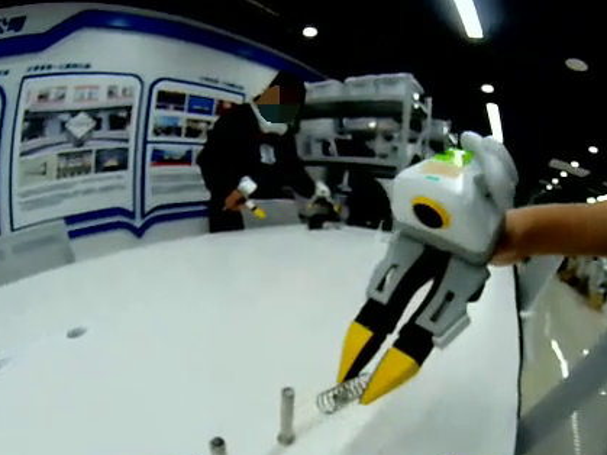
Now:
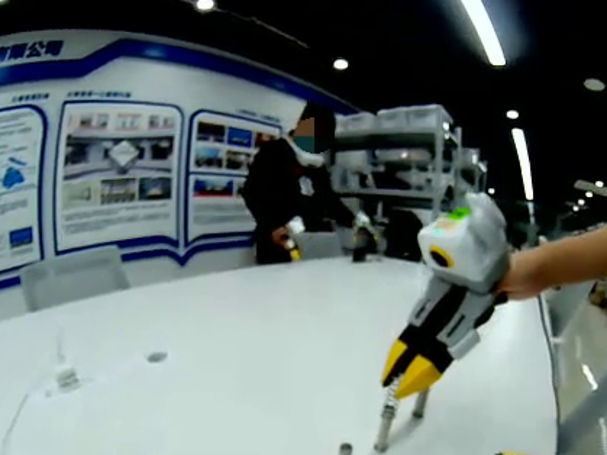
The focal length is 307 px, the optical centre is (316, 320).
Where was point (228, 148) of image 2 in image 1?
[188, 116]
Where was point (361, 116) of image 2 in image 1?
[328, 83]
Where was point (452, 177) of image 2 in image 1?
[419, 147]
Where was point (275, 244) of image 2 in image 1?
[230, 210]
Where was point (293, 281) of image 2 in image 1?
[239, 249]
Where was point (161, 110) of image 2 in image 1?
[120, 80]
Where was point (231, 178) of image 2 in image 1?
[190, 147]
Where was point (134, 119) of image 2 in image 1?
[92, 90]
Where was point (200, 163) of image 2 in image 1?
[158, 132]
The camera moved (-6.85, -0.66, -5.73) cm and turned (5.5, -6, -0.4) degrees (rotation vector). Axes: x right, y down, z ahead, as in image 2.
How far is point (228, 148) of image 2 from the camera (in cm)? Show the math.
Same point in image 1: (188, 116)
Lens distortion: too large to triangulate
Depth by eye ≈ 218.2 cm
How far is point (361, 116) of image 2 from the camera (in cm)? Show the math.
Same point in image 1: (328, 83)
Lens distortion: too large to triangulate
Depth by eye ≈ 235.2 cm
